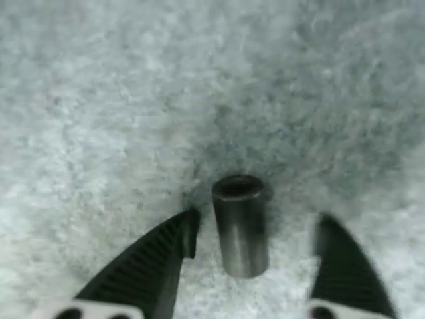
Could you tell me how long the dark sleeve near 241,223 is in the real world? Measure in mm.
37 mm.

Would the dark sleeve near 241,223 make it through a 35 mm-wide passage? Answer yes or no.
yes

